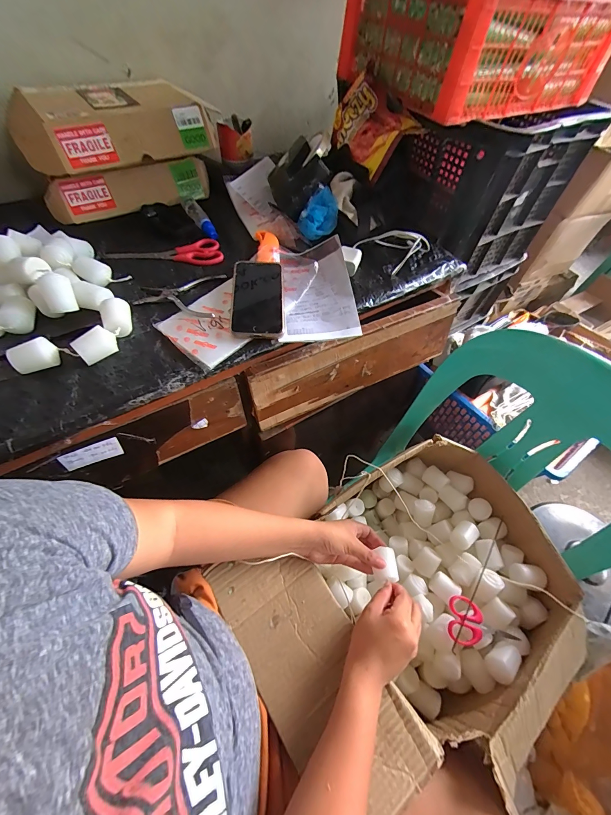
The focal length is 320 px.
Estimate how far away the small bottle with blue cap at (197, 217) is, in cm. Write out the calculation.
Opposite edges: (184, 199), (218, 240)
Physical span across the line of sight ~ 10.1 cm
Span in the image = sqrt((218 - 184)**2 + (240 - 199)**2) = 53 px
Depth = focal length * physical span / span in the image = 320 * 10.1 / 53 = 61.0 cm
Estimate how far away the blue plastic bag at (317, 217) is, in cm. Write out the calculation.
Opposite edges: (331, 191), (304, 238)
Physical span across the line of sight ~ 10.0 cm
Span in the image = sqrt((331 - 304)**2 + (238 - 191)**2) = 54 px
Depth = focal length * physical span / span in the image = 320 * 10.0 / 54 = 59.3 cm
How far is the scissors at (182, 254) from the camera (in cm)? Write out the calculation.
Opposite edges: (103, 255), (223, 255)
Physical span across the line of sight ~ 21.1 cm
Span in the image = 223 - 103 = 120 px
Depth = focal length * physical span / span in the image = 320 * 21.1 / 120 = 56.3 cm
